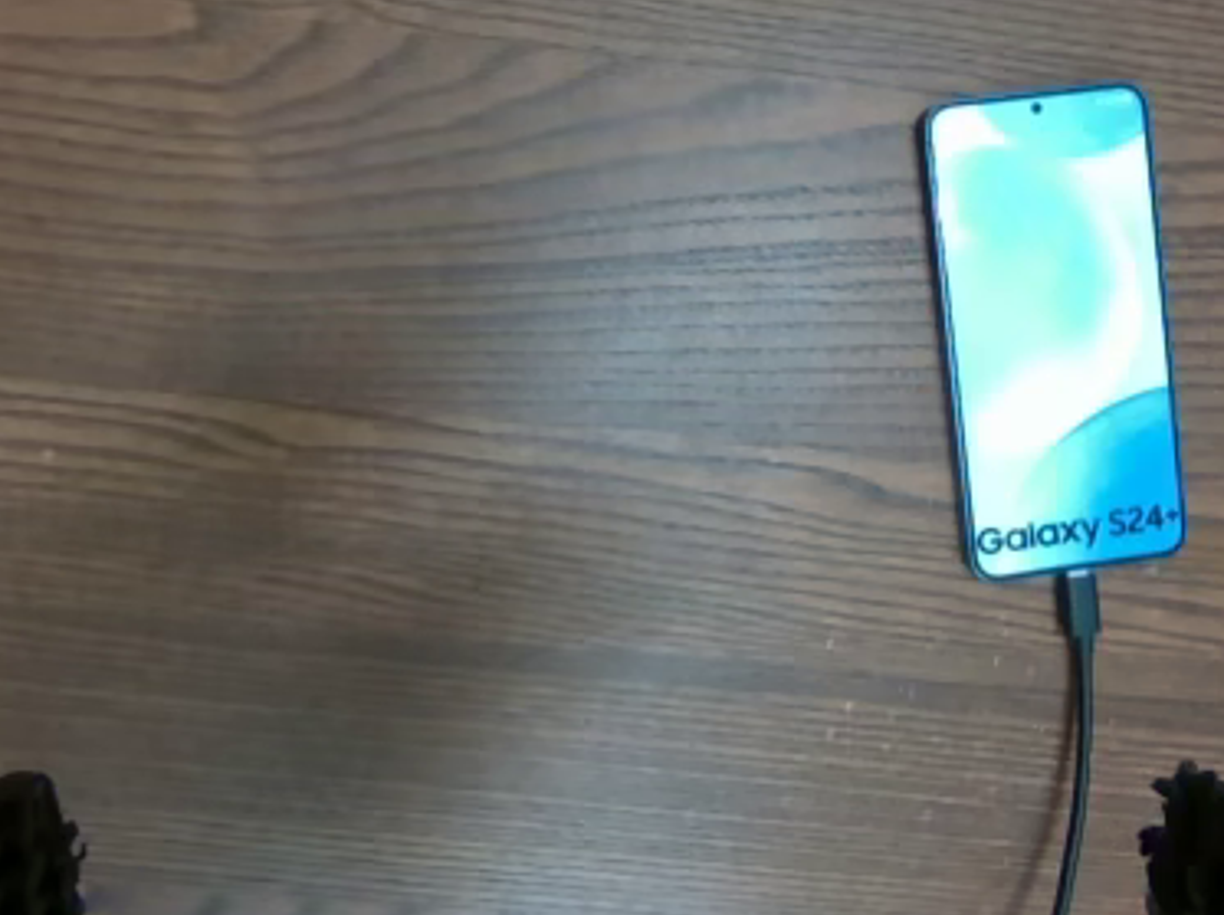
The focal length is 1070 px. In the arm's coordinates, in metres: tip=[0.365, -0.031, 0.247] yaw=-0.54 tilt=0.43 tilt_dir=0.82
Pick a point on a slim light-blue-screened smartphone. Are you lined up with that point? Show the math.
Slim light-blue-screened smartphone: at (1038, 159)
Going straight down, the gripper lands at: (510, 534)
Gap right in the picture ≈ 0.170 m
Gap up in the picture ≈ 0.123 m
Picture right, in the arm's axes = (cos(yaw), sin(yaw)) = (cos(-0.54), sin(-0.54)) = (0.858, -0.514)
Picture up, in the arm's axes = (-sin(yaw), cos(yaw)) = (0.514, 0.858)
Move = gap right × picture right + gap up × picture up = 0.170 × (0.858, -0.514) + 0.123 × (0.514, 0.858) = (0.209, 0.018) m
New position = tip + move = (0.365, -0.031) + (0.209, 0.018) = (0.574, -0.013) m
Length of the move = √(0.209² + 0.018²) = 0.210 m
Lined up (within 0.02 m)? 0.210 ≥ 0.02, so no
